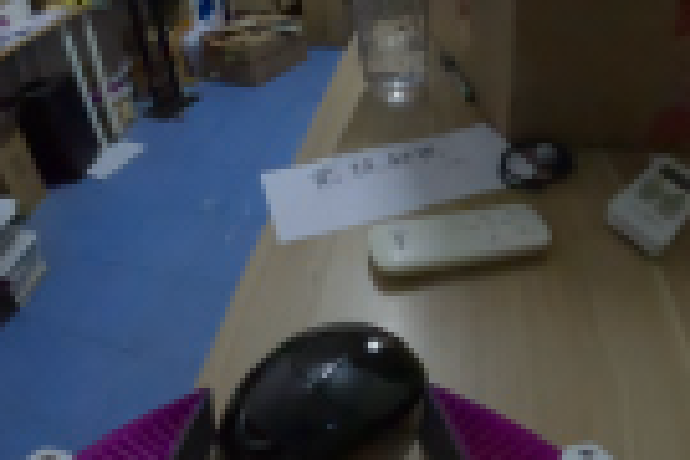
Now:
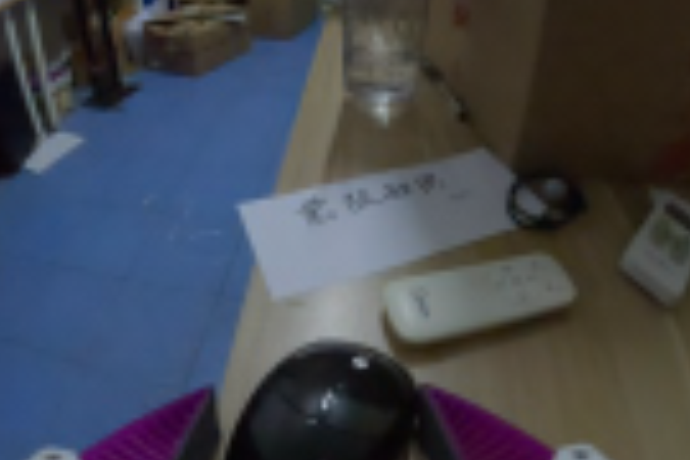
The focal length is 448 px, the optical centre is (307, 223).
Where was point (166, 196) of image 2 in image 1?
[224, 199]
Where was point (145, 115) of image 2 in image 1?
[205, 123]
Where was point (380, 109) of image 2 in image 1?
[395, 96]
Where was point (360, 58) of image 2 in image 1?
[373, 52]
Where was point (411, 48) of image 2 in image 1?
[417, 39]
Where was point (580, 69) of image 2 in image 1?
[558, 41]
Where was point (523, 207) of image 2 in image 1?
[513, 169]
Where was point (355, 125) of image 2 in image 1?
[370, 109]
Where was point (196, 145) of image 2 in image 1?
[254, 151]
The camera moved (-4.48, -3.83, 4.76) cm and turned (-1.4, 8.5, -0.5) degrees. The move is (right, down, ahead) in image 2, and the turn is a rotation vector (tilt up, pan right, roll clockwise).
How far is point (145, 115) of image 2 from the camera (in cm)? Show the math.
Match in image 1: (205, 123)
Lens distortion: too large to triangulate
Depth by eye ≈ 204.8 cm
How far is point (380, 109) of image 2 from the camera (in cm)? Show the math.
Match in image 1: (395, 96)
Lens distortion: small
Corrected for the turn = (395, 96) rotated by (1.4, -8.5, 0.5) degrees = (329, 87)
Disparity in x = 329 - 380 = -51 px
Pixels from centre = 329 - 307 = 22 px
Depth = (focal length × move right - pixels from centre × move ahead) / disparity = (448 × (-4.48) - 22 × 4.76) / (-51) = (-2007.04 - 104.72) / (-51) = -2111.76 / (-51) = 41.4 cm
